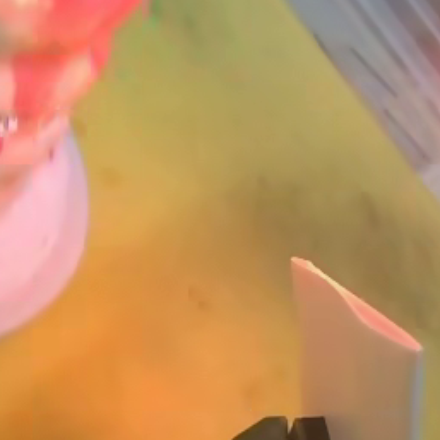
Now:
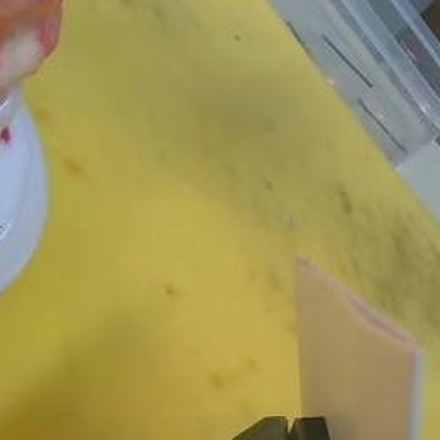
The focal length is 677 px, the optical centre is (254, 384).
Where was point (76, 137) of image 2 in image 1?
[113, 151]
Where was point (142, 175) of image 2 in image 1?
[177, 187]
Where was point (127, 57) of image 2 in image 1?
[161, 69]
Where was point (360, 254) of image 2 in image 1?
[385, 264]
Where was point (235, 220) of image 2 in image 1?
[265, 231]
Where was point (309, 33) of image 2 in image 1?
[334, 42]
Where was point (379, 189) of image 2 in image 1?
[403, 198]
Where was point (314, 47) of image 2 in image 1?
[339, 56]
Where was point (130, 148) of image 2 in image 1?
[165, 160]
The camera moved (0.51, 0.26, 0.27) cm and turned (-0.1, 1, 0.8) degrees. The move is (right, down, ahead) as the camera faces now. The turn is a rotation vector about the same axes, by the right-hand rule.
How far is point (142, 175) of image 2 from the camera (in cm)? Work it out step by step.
Match in image 1: (177, 187)
Lens distortion: small
With the camera's turn undone = (177, 187) rotated by (0.1, -1, -0.8) degrees = (162, 186)
Disparity in x = 162 - 142 = 20 px
Pixels from centre = 162 - 254 = -92 px
Depth = (focal length × move right - pixels from centre × move ahead) / disparity = (677 × 0.51 - (-92) × 0.27) / 20 = (345.27 - (-24.84)) / 20 = 370.11 / 20 = 18.5 cm
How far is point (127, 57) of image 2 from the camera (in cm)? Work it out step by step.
Match in image 1: (161, 69)
Lens distortion: small
With the camera's turn undone = (161, 69) rotated by (0.1, -1, -0.8) degrees = (144, 68)
Disparity in x = 144 - 127 = 17 px
Pixels from centre = 144 - 254 = -110 px
Depth = (focal length × move right - pixels from centre × move ahead) / disparity = (677 × 0.51 - (-110) × 0.27) / 17 = (345.27 - (-29.7)) / 17 = 374.97 / 17 = 22.1 cm
